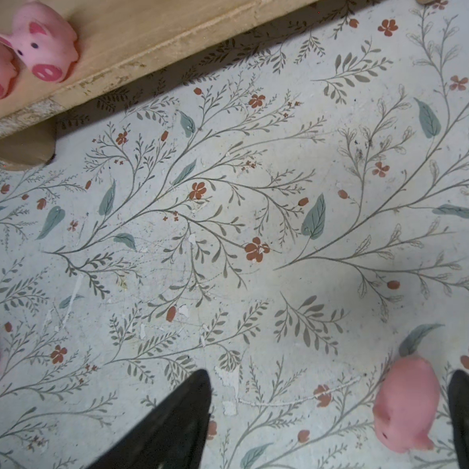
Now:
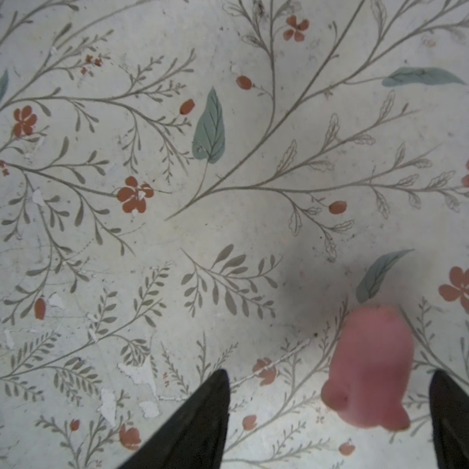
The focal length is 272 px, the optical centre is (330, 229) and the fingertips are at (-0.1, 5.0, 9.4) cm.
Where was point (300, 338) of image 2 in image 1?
[353, 375]
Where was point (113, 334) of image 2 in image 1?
[217, 343]
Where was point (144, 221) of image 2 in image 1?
[258, 268]
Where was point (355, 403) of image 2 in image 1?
[394, 424]
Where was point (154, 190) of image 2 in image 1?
[270, 249]
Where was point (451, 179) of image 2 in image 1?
out of view
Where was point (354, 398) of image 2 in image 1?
[394, 421]
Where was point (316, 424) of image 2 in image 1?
[355, 449]
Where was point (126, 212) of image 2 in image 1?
[248, 259]
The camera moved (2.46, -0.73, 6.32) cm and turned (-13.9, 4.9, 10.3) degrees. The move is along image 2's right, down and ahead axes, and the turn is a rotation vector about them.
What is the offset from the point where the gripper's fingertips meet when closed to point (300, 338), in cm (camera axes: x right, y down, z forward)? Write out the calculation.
In image 1: (353, 375)
Lens distortion: small
Corrected for the turn = (353, 375) rotated by (13.9, -4.9, -10.3) degrees = (346, 294)
Shift in x = 346 - 300 = 46 px
Pixels from centre = 346 - 330 = 16 px
Depth = (focal length · move right - pixels from centre · move ahead) / shift = (272 · 2.46 - 16 · 6.32) / 46 = (669.12 - 101.12) / 46 = 568 / 46 = 12.3 cm
Right of the camera ≈ -1.3 cm
Down from the camera ≈ 4.6 cm
Offset = (right, down, depth) - fingertips = (-1.3, 4.6, 12.3) - (-0.1, 5.0, 9.4) = (-1.2, -0.4, 2.9) cm
If I closed now, would that point be between the fingertips? no
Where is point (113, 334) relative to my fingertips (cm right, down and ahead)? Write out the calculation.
In image 1: (217, 343)
Lens distortion: small
Corrected for the turn = (217, 343) rotated by (13.9, -4.9, -10.3) degrees = (215, 293)
Shift in x = 215 - 113 = 102 px
Pixels from centre = 215 - 330 = -115 px
Depth = (focal length · move right - pixels from centre · move ahead) / shift = (272 · 2.46 - (-115) · 6.32) / 102 = (669.12 - (-726.8)) / 102 = 1395.92 / 102 = 13.7 cm
Right of the camera ≈ -10.9 cm
Down from the camera ≈ 5.0 cm
Offset = (right, down, depth) - fingertips = (-10.9, 5.0, 13.7) - (-0.1, 5.0, 9.4) = (-10.8, 0.0, 4.3) cm
If I closed now, would that point be between the fingertips? no
